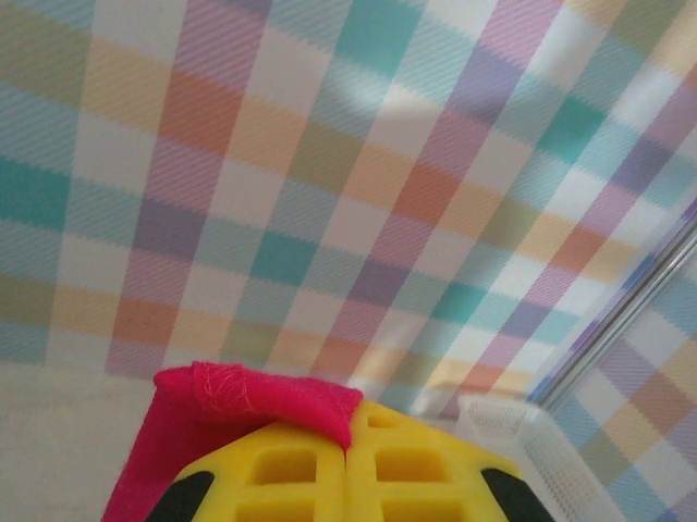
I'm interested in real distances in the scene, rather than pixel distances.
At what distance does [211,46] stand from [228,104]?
0.069m

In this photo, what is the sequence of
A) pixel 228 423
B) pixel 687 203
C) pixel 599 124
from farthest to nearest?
1. pixel 687 203
2. pixel 599 124
3. pixel 228 423

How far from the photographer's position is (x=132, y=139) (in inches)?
21.23

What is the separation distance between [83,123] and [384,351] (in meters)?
0.617

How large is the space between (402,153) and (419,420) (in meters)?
0.610

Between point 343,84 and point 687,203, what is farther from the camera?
point 687,203

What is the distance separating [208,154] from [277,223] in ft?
0.456

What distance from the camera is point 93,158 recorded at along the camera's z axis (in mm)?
541

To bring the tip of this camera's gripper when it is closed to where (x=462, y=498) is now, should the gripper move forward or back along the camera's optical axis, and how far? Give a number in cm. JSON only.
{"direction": "back", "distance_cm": 3.6}

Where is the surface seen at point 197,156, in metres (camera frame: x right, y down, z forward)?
(-0.192, -0.142, 0.567)

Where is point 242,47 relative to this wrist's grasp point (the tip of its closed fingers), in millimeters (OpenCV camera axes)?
(-121, -295, 418)

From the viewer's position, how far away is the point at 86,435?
0.620m

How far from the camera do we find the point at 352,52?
539 mm

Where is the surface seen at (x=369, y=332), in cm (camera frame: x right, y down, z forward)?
(5.1, 13.1, 80.1)

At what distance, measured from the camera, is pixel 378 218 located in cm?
67.6

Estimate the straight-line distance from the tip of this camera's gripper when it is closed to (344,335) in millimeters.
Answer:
707

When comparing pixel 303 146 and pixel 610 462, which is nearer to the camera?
pixel 303 146

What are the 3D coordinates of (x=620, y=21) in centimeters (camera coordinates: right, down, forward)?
(38.8, -33.7, 59.0)

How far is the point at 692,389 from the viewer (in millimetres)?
783

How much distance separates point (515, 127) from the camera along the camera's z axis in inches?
25.25

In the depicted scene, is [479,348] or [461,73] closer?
[461,73]

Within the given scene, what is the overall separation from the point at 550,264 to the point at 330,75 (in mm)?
544

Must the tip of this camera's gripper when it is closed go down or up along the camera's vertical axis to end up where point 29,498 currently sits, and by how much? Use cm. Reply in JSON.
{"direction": "down", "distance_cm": 26.0}

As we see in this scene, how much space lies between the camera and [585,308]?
90.0cm

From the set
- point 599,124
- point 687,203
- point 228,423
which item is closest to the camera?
point 228,423

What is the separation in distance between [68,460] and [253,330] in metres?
0.315

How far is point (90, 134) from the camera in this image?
0.525 m
